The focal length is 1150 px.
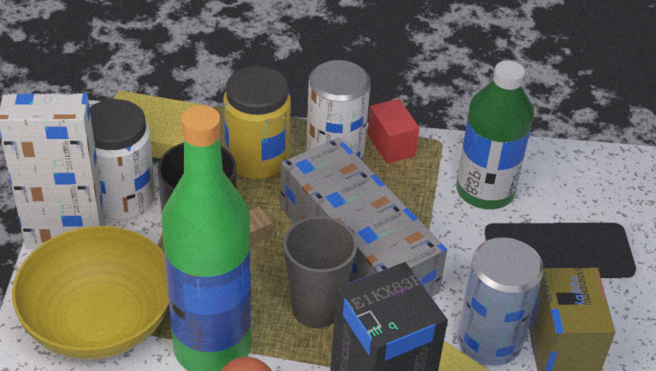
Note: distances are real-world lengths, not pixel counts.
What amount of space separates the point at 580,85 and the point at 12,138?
6.368 ft

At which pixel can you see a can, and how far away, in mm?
(499,301), 1044 mm

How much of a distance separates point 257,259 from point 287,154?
0.14m

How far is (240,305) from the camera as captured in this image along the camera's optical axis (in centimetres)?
104.1

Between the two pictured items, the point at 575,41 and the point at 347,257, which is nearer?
the point at 347,257

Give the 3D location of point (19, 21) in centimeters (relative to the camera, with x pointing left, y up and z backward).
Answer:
(77.1, 41.1, -286.5)

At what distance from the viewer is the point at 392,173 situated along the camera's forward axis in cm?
129.7

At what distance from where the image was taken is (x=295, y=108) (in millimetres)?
2682

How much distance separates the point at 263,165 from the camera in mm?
1260

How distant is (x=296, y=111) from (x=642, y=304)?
5.162 feet

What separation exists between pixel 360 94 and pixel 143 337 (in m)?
0.34

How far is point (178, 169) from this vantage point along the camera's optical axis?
1.22 meters

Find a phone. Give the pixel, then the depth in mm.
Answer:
[573, 245], 1223 mm

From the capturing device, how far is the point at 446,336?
3.746 ft

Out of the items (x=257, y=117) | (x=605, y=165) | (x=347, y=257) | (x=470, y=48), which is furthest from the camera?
(x=470, y=48)

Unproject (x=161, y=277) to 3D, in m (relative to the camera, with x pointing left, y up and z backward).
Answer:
(0.166, -0.091, -1.139)

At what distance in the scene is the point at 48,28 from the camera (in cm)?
285.0

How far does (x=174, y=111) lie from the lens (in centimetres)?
130.2

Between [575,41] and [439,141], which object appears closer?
[439,141]
